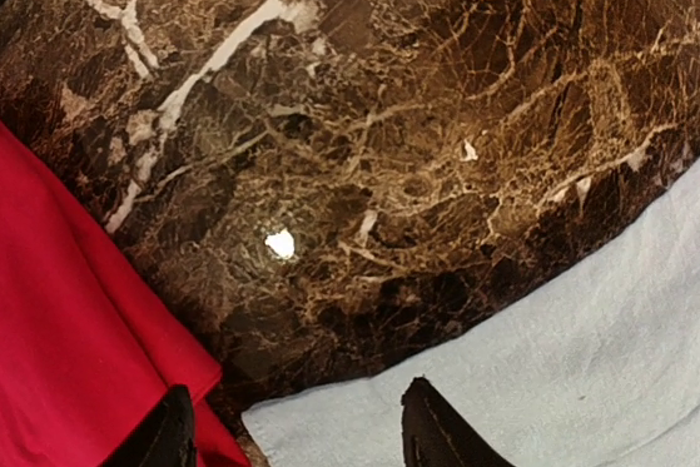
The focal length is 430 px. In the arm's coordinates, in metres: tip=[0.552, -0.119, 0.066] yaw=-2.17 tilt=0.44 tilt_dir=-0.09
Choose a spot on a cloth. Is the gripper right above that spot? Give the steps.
Cloth: at (40, 349)
Where the gripper would land: (328, 334)
Gap right in the image ≈ -0.103 m
Gap up in the image ≈ -0.011 m
Image right, in the arm's axes = (cos(yaw), sin(yaw)) = (cos(-2.17), sin(-2.17)) = (-0.564, -0.826)
Image up, in the arm's axes = (-sin(yaw), cos(yaw)) = (0.826, -0.564)
Move = gap right × image right + gap up × image up = -0.103 × (-0.564, -0.826) + (-0.011) × (0.826, -0.564) = (0.049, 0.091) m
Goal = tip + move = (0.552, -0.119) + (0.049, 0.091) = (0.601, -0.028) m
Length of the move = √(0.049² + 0.091²) = 0.103 m
Lined up (within 0.02 m)? 0.103 ≥ 0.02, so no
